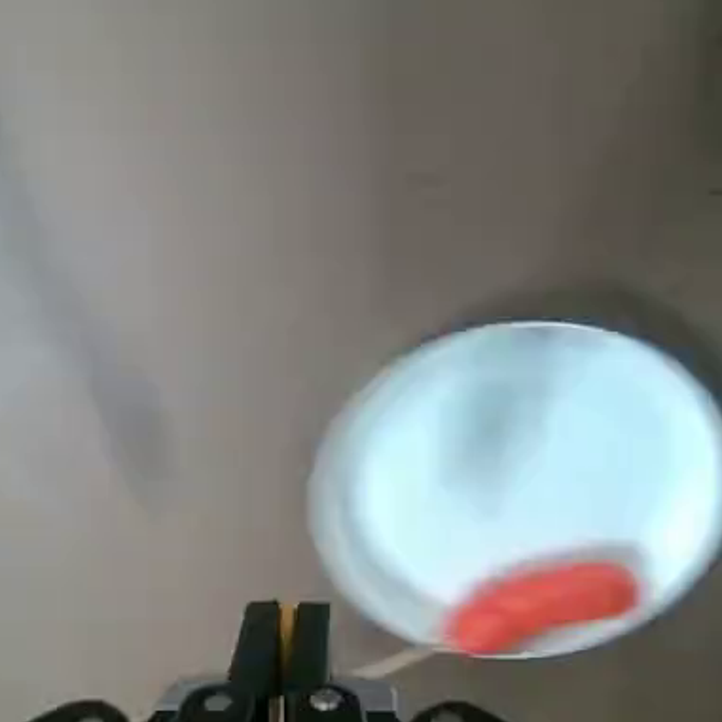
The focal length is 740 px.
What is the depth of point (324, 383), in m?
0.33
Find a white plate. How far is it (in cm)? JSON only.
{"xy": [512, 444], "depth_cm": 33.8}
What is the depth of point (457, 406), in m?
0.33
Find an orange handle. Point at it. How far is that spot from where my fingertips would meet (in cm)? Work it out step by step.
Where the fingertips would meet: at (292, 637), depth ≈ 15.6 cm
Orange handle: at (539, 599), depth ≈ 35.1 cm
Forward = object depth - fingertip depth = 35.1 - 15.6 = 19.5 cm
Right of the fingertips ≈ 10.8 cm
Down from the fingertips ≈ 5.1 cm
Straight-line distance = √(forward² + right² + down²) = √(19.5² + 10.8² + 5.1²) = 22.9 cm
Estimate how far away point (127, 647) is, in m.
0.41
